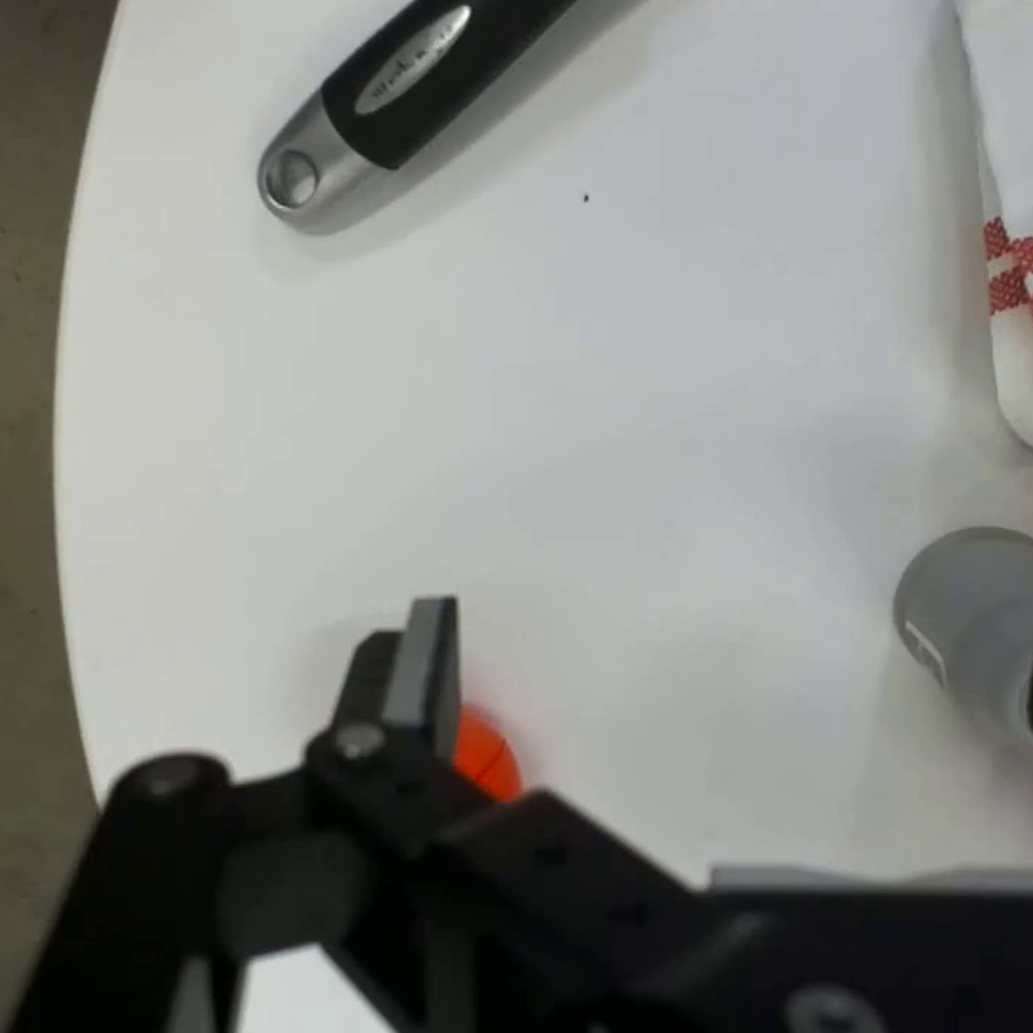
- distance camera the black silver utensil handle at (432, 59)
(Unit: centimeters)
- The depth is 26.9cm.
